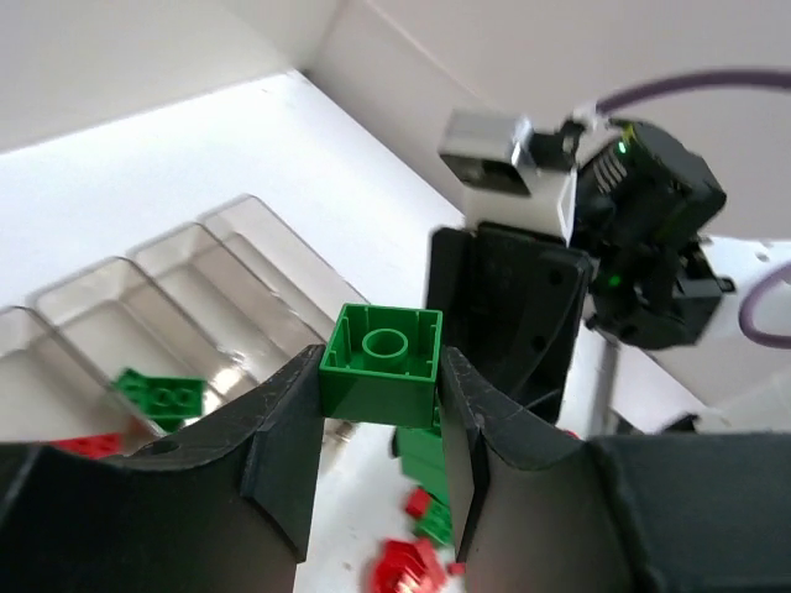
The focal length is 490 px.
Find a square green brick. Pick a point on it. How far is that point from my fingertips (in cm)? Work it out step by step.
Where the fingertips would meet: pixel (379, 356), depth ≈ 14.9 cm
Square green brick: pixel (380, 363), depth ≈ 13.6 cm
Ahead = object depth − fingertip depth = 13.6 − 14.9 = -1.3 cm
Right of the fingertips ≈ 0.1 cm
Down from the fingertips ≈ 0.1 cm
Straight-line distance = √(ahead² + right² + down²) = √((-1.3)² + 0.1² + 0.1²) = 1.3 cm
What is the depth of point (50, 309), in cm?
39.5
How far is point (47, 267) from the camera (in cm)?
41.5
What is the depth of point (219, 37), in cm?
58.9
